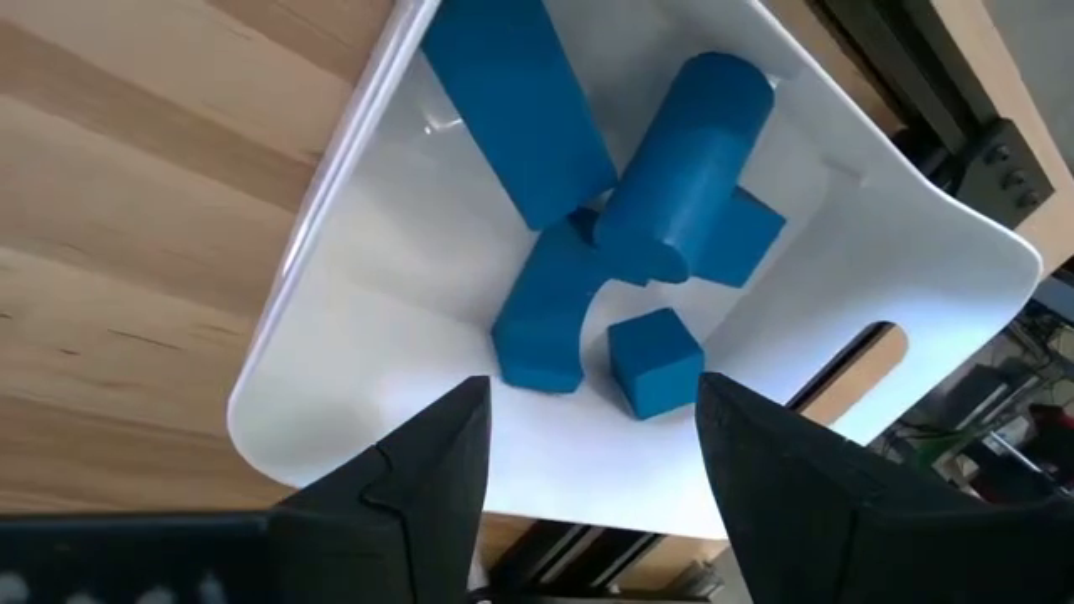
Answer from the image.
Going from the blue cylinder at (680, 177) to the white bin at (411, 240), what are the camera-frame left/right, up/down and forward/back distances? Use meters. Positive means left and up and forward.
0.081, -0.013, 0.037
Would a 0.01 metres gap between the fingers be too small for the blue cylinder at (680, 177)?
Yes.
